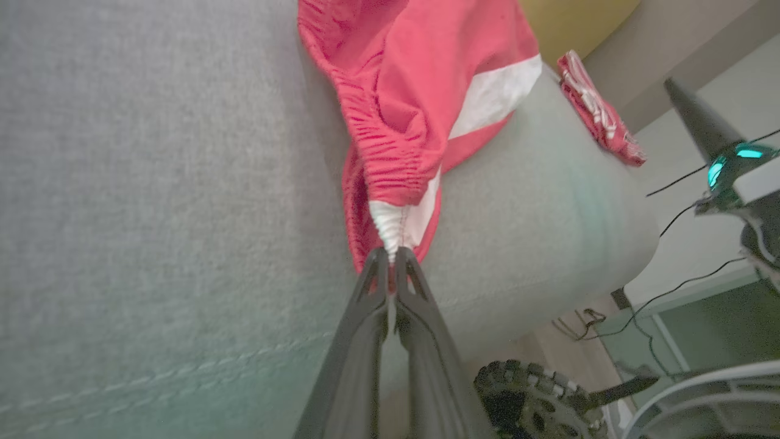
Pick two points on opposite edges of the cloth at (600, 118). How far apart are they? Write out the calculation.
Real size ≈ 23.2 cm
Edges: (560, 58), (632, 165)
Size in the image = sqrt((632 - 560)^2 + (165 - 58)^2) = 129 px
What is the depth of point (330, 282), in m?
0.12
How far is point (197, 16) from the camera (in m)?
0.14
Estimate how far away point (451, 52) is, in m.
0.17
